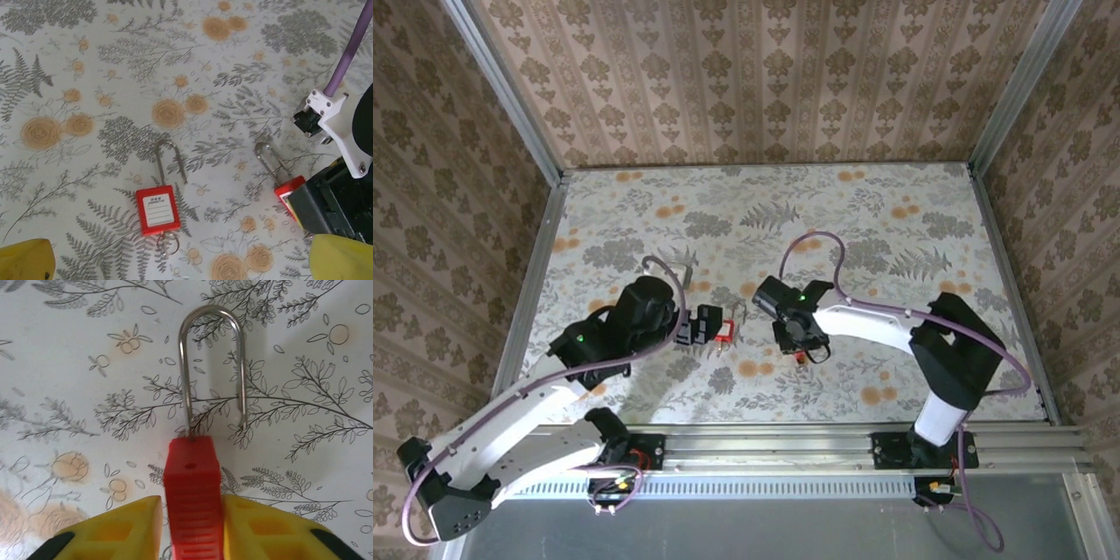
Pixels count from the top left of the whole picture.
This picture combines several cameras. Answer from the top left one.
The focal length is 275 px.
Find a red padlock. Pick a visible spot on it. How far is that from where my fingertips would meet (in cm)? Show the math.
Where the fingertips would meet: at (181, 250), depth ≈ 9.4 cm
Red padlock: at (157, 210), depth ≈ 27.5 cm
Forward = object depth − fingertip depth = 27.5 − 9.4 = 18.1 cm
Right of the fingertips ≈ -2.1 cm
Down from the fingertips ≈ 2.6 cm
Distance = √(forward² + right² + down²) = √(18.1² + (-2.1)² + 2.6²) = 18.4 cm
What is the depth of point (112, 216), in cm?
28.3
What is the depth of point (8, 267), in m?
0.073
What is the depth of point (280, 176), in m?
0.345
